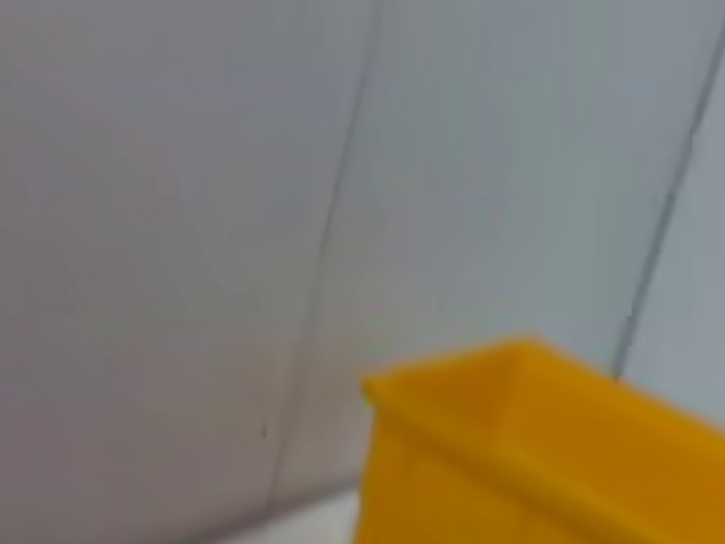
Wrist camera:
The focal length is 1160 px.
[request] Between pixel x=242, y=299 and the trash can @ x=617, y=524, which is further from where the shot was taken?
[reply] pixel x=242, y=299
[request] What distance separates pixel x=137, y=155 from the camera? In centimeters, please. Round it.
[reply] 46 centimeters
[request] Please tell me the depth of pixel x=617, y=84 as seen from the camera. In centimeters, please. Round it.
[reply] 76 centimeters
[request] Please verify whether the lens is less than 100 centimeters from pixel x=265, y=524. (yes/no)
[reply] yes
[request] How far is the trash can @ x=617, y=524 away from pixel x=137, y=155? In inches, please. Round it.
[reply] 9 inches
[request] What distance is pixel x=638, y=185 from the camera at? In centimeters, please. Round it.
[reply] 84 centimeters
